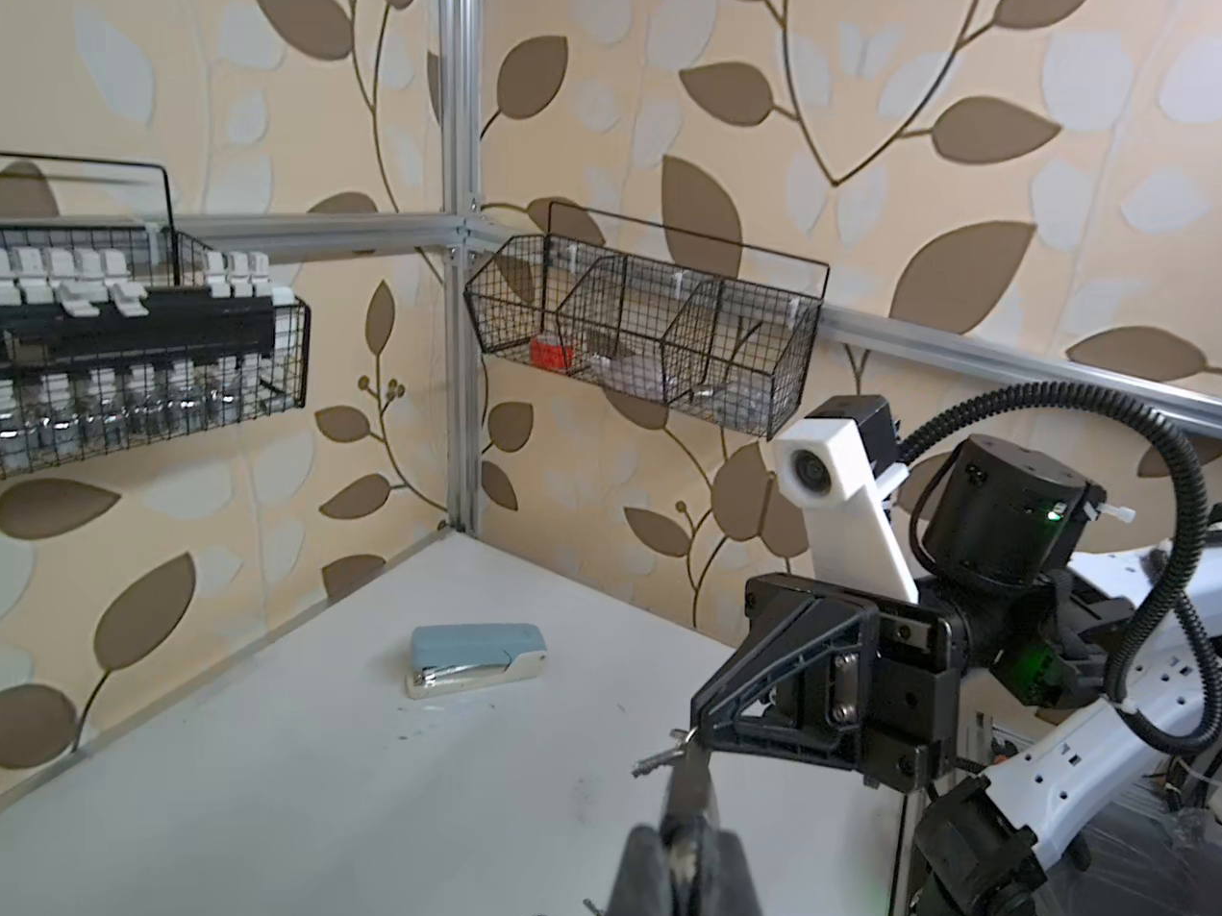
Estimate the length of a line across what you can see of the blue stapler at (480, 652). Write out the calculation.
Physical span ≈ 14.0 cm
Endpoints: (411, 663), (544, 642)
Span in the image = √((544 - 411)² + (663 - 642)²) = 135 px
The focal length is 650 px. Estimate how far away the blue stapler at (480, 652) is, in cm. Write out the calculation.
Depth = focal length · physical span / span in the image = 650 · 14.0 / 135 = 67.4 cm
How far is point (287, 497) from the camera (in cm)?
74.5
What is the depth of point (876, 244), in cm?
68.0
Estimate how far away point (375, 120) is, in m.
0.72
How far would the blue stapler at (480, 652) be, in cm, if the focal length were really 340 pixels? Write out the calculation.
Depth = focal length · physical span / span in the image = 340 · 14.0 / 135 = 35.3 cm
